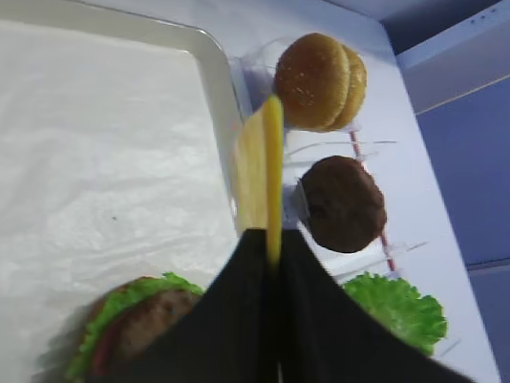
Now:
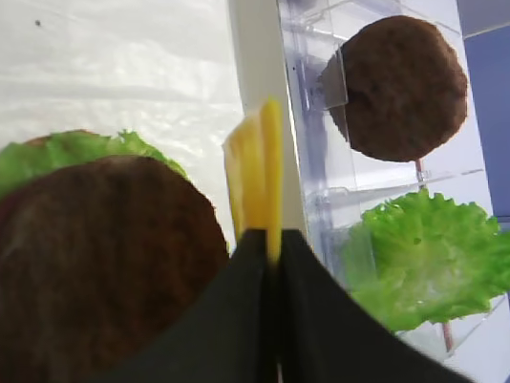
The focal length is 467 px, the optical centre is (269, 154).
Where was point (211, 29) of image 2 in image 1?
[211, 188]
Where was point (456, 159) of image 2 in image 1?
[422, 227]
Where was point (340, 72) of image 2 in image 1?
[301, 194]
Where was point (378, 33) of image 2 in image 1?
[322, 169]
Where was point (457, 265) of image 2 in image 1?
[399, 323]
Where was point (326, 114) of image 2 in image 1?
[298, 221]
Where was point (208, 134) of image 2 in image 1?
[214, 258]
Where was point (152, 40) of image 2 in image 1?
[176, 207]
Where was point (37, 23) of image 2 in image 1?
[114, 218]
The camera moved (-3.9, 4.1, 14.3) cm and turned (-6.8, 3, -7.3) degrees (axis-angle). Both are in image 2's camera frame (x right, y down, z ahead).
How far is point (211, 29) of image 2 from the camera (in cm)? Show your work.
Same point in image 1: (211, 188)
Lens distortion: small
With the camera's turn undone = (211, 188) rotated by (6.8, -3, 7.3) degrees = (186, 123)
Parallax in y = 123 - 29 = 94 px
Pixels from centre = 123 - 154 = -31 px
Depth = (focal length * move down - pixels from centre * move ahead) / parallax = (467 * 4.1 - (-31) * 14.3) / 94 = (1914.7 - (-443.3)) / 94 = 2358 / 94 = 25.1 cm
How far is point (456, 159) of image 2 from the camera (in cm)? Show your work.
Same point in image 1: (422, 227)
Lens distortion: small
With the camera's turn undone = (422, 227) rotated by (6.8, -3, 7.3) degrees = (387, 187)
Parallax in x = 387 - 456 = -69 px
Pixels from centre = 387 - 269 = 118 px
Depth = (focal length * move right - pixels from centre * move ahead) / parallax = (467 * (-3.9) - 118 * 14.3) / (-69) = (-1821.3 - 1687.4) / (-69) = -3508.7 / (-69) = 50.9 cm
